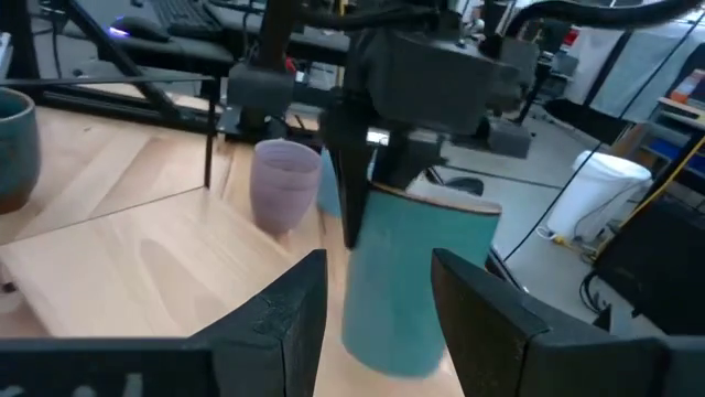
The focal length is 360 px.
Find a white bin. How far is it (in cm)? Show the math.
Location: (608, 189)
Opposite edges: (576, 241), (620, 157)
Size in pixels = √((620 - 576)² + (241 - 157)²) = 95 px
True size ≈ 65.9 cm
Depth = focal length · true size / size in pixels = 360 · 65.9 / 95 = 249.7 cm
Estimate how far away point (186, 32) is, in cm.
96.3
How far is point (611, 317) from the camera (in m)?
0.213
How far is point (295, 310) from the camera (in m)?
0.066
